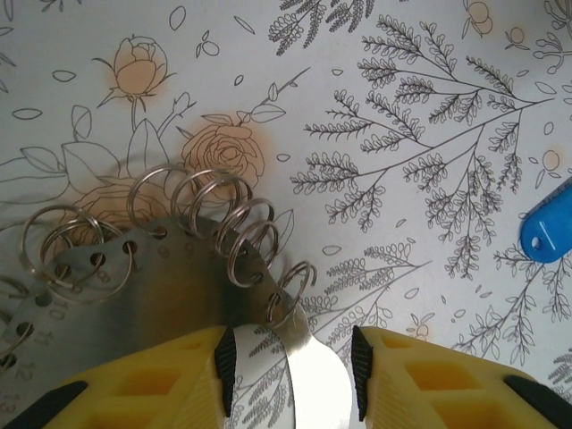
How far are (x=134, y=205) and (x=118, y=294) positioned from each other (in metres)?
0.028

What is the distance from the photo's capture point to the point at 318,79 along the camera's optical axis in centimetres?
12.4

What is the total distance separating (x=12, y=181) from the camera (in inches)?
4.01

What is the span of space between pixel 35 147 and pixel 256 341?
9.2 centimetres

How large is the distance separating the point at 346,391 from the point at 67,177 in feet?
0.389

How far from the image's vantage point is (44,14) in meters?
0.104

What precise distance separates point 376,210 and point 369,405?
70 millimetres

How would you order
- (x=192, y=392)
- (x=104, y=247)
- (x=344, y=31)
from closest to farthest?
(x=192, y=392) < (x=104, y=247) < (x=344, y=31)

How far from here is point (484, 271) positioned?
14.1 cm

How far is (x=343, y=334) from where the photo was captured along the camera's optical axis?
0.126 metres

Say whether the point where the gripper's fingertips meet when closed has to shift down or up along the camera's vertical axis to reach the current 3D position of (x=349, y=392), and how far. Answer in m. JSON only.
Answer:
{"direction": "down", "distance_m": 0.031}

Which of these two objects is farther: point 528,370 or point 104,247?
point 528,370

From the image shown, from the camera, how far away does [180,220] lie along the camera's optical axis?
0.111m

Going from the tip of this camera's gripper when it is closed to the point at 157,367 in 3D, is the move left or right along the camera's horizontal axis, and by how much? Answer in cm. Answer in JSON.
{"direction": "left", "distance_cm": 2.9}

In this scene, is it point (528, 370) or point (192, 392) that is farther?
point (528, 370)

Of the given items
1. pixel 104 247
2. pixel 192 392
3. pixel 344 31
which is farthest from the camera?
pixel 344 31

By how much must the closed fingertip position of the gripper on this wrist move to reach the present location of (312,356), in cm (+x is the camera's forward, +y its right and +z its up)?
(2.9, 0.6, -1.6)

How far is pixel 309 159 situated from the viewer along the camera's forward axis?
123 millimetres

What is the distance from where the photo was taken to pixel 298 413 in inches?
4.80

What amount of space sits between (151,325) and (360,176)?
0.087 metres

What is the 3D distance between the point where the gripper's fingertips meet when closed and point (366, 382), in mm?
22

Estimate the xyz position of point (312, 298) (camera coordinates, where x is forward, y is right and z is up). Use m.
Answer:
(0.123, 0.008, -0.029)

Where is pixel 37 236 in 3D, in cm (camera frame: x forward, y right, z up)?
(10.3, -7.5, -0.6)

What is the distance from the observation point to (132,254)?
10.8 centimetres

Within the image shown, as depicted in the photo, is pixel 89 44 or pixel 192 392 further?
pixel 89 44

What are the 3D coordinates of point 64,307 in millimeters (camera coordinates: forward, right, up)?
(104, -67, -28)

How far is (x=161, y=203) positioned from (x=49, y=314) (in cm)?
4.6
